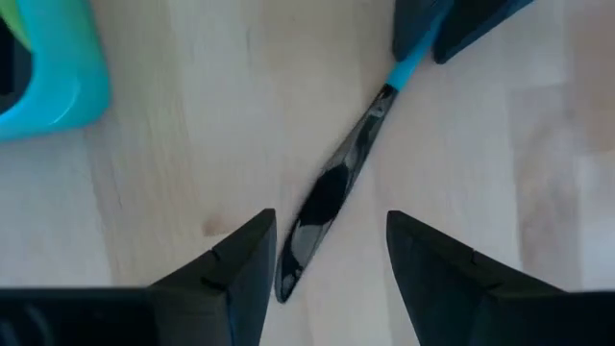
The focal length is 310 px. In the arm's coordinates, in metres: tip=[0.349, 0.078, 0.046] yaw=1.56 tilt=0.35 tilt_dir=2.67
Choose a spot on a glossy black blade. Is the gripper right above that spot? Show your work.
Glossy black blade: at (327, 204)
Spot straight below the gripper: (308, 201)
Error right in the image ≈ 0.011 m
Error up in the image ≈ -0.001 m
Image right, in the arm's axes = (cos(yaw), sin(yaw)) = (cos(1.56), sin(1.56)) = (0.011, 1.000)
Image up, in the arm's axes = (-sin(yaw), cos(yaw)) = (-1.000, 0.011)
Move = error right × image right + error up × image up = 0.011 × (0.011, 1.000) + (-0.001) × (-1.000, 0.011) = (0.001, 0.011) m
Target = tip + move = (0.349, 0.078) + (0.001, 0.011) = (0.350, 0.089) m
Length of the move = √(0.001² + 0.011²) = 0.011 m
Lined up (within 0.02 m)? 0.011 < 0.02, so yes
